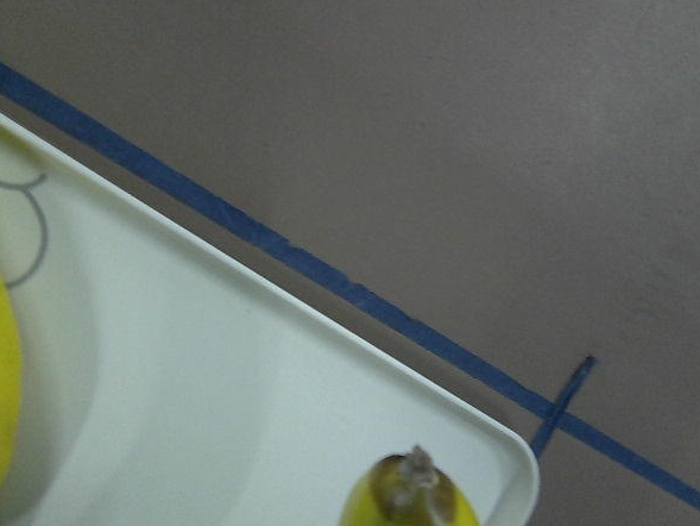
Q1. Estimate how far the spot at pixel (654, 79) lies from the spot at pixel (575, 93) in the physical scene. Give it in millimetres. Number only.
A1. 47

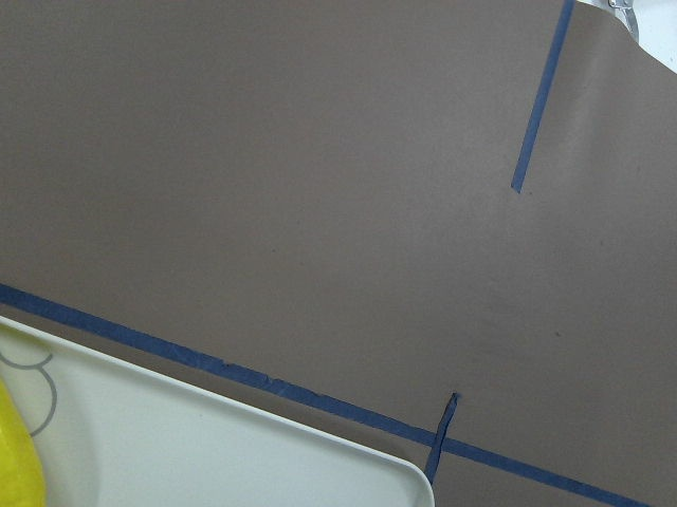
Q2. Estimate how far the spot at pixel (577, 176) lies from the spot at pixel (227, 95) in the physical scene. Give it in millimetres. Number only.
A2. 297

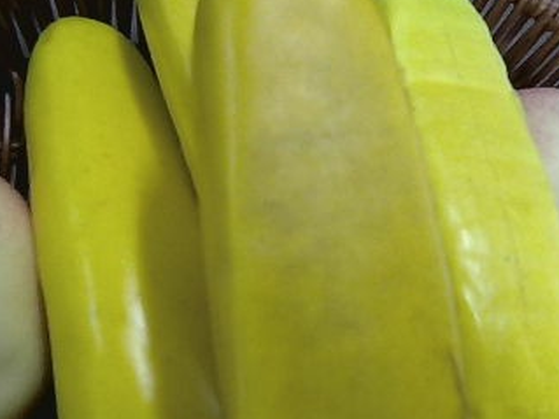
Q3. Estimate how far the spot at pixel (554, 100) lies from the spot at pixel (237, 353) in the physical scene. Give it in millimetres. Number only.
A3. 145

